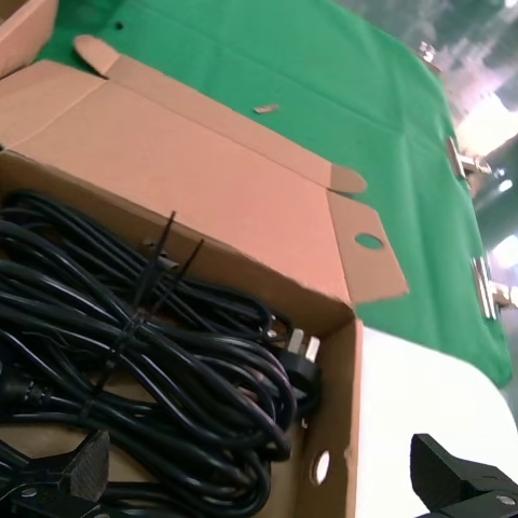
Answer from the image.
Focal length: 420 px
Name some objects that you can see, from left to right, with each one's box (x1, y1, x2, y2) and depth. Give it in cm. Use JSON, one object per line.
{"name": "green cloth", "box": [41, 0, 512, 385], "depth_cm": 54.6}
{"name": "metal clip", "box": [446, 137, 492, 180], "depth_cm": 58.8}

